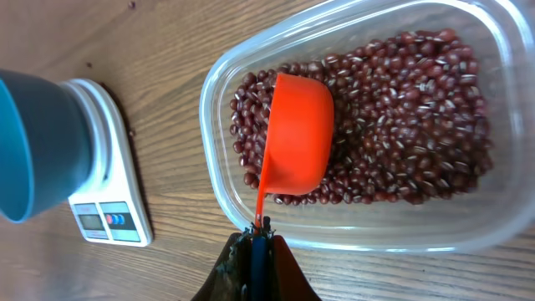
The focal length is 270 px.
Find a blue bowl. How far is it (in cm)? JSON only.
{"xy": [45, 142], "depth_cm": 25.2}
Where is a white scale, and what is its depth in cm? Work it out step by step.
Pixel: (106, 201)
Edge pixels: (75, 80), (117, 244)
Apparent size = sqrt((117 - 75)^2 + (244 - 80)^2) = 169 px
True size ≈ 21.5 cm
Depth = focal length * true size / apparent size = 270 * 21.5 / 169 = 34.3 cm
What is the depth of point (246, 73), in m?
0.166
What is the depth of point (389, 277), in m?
0.197
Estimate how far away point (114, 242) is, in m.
0.361
